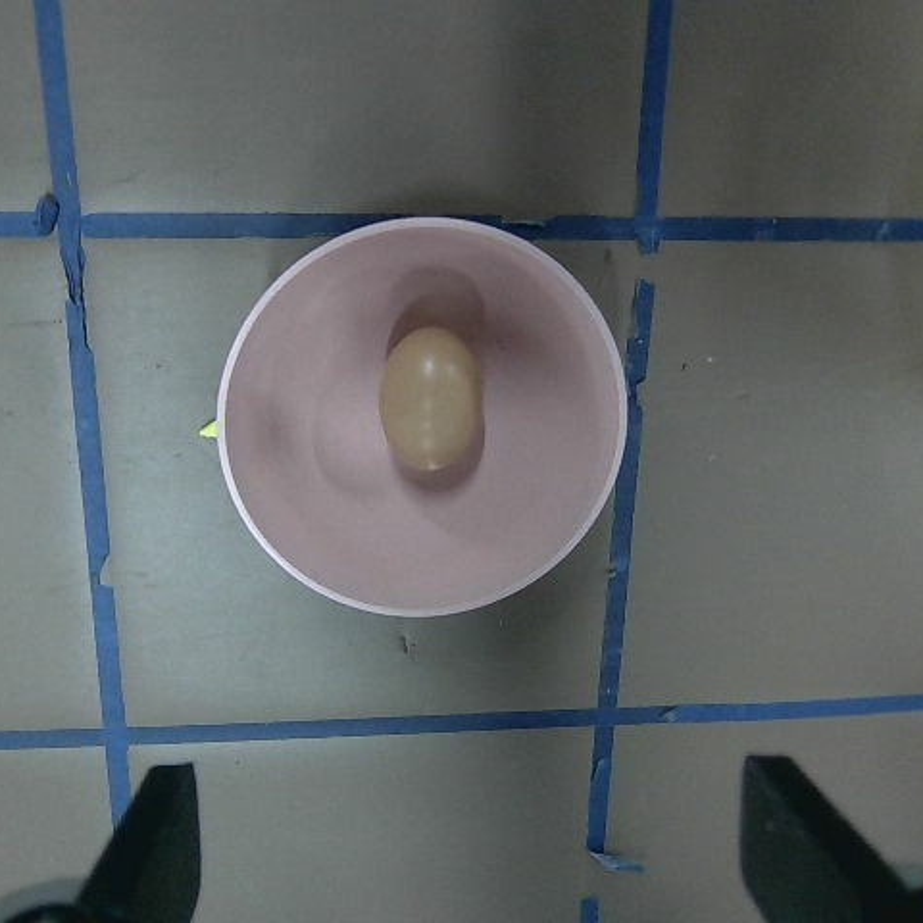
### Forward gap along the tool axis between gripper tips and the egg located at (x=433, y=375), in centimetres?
20.1 centimetres

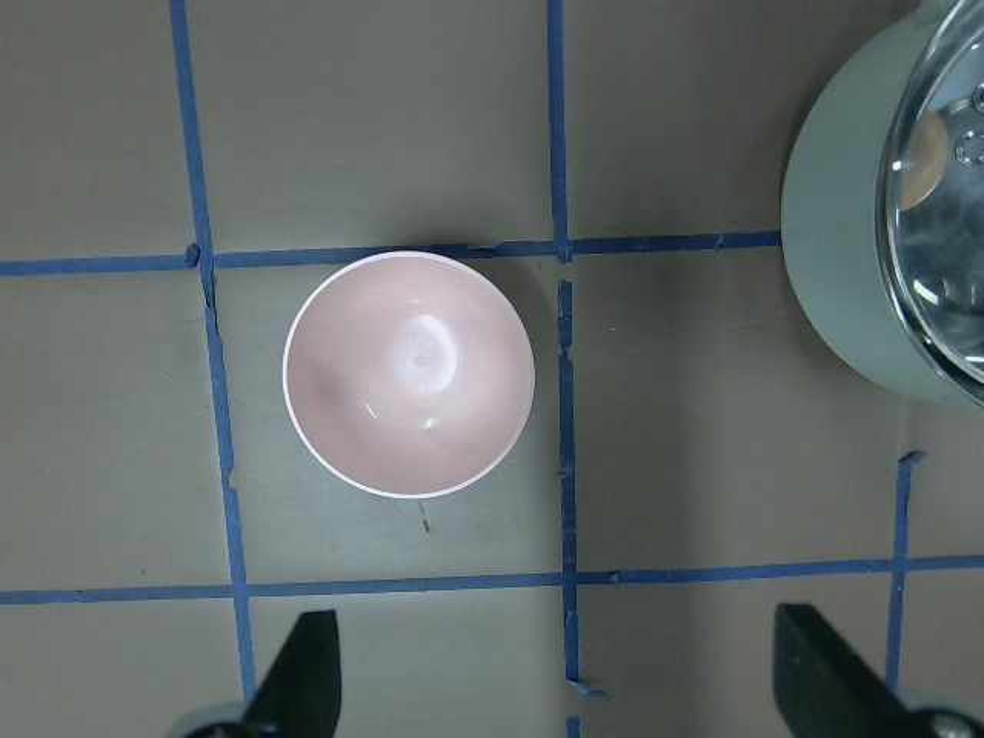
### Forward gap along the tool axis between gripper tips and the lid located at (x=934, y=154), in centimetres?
26.6 centimetres

